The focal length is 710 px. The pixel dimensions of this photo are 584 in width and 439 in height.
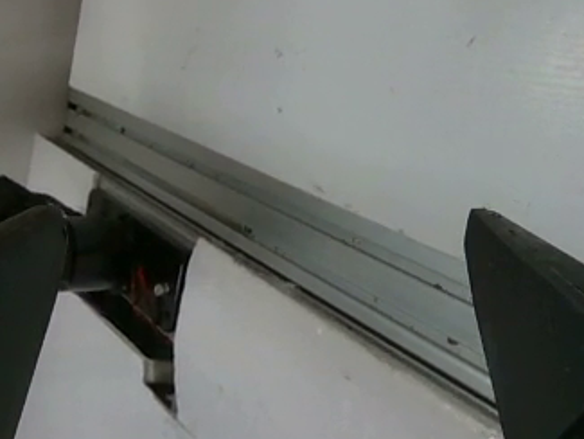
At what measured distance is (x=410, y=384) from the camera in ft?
1.229

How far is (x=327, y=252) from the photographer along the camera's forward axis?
441 millimetres

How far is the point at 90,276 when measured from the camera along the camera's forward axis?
58.5cm

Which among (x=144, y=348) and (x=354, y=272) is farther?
(x=144, y=348)

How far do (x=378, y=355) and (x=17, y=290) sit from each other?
0.957 feet

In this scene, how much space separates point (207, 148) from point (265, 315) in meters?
0.146

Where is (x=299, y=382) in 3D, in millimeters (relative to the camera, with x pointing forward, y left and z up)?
(447, -4, -98)

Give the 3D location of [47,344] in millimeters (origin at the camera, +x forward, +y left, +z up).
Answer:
(804, 272, -137)

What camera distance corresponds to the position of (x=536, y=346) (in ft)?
0.359

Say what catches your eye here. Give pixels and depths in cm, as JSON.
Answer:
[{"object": "metal rail", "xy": [292, 236], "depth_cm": 47.1}]

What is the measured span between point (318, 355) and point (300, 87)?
0.549ft

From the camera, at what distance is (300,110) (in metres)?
0.454

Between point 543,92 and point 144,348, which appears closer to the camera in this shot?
point 543,92

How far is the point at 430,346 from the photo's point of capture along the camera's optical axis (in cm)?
37.7

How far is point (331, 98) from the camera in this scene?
1.412 feet

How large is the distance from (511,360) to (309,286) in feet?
1.104

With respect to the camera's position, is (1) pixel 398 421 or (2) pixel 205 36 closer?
(1) pixel 398 421

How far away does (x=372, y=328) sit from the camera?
411 mm
